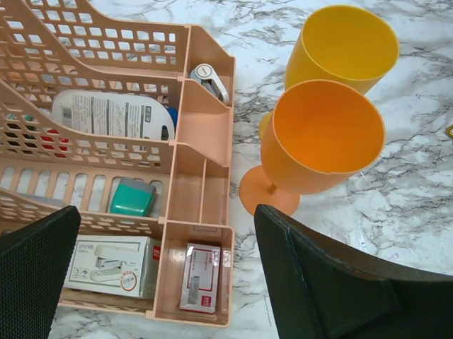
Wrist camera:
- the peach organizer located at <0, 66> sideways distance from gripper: left by 0.200m
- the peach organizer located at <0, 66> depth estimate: 0.351m
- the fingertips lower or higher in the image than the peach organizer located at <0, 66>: lower
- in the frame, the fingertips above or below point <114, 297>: above
